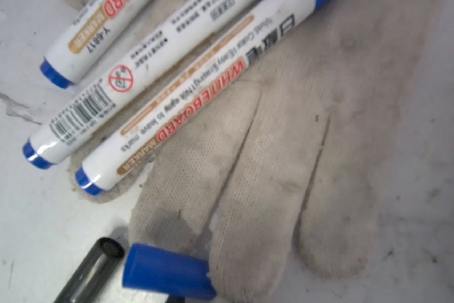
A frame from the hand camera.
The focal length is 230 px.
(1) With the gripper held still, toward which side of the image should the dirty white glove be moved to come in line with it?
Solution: Left
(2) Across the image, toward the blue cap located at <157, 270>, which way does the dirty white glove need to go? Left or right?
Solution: Left
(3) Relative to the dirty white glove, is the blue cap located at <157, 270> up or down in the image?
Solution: Down
